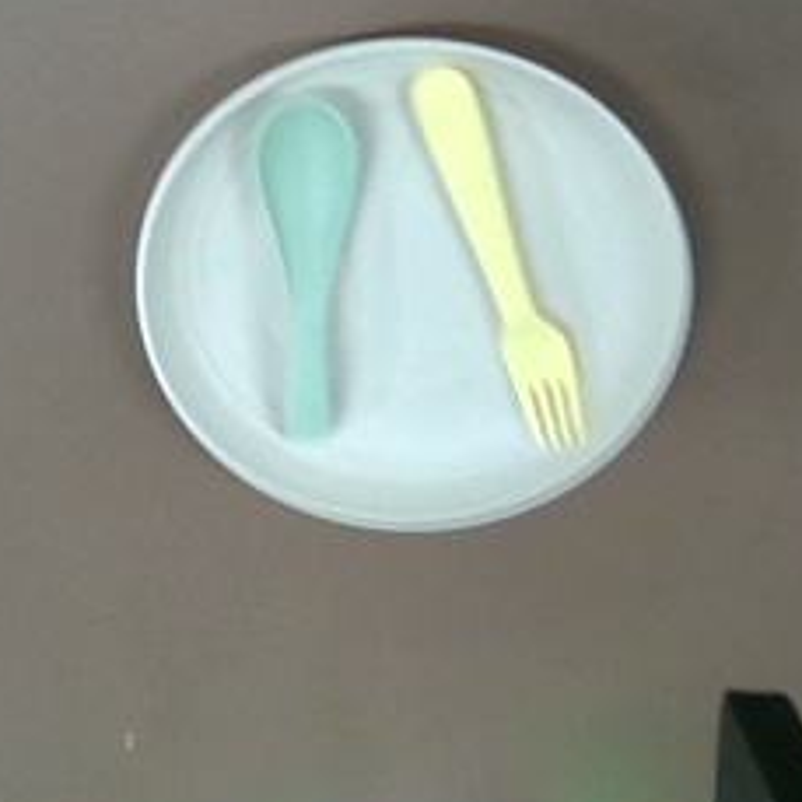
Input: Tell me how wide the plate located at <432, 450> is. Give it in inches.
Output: 8 in
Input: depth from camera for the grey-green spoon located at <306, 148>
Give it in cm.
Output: 48 cm
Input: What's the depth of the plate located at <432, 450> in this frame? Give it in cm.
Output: 54 cm
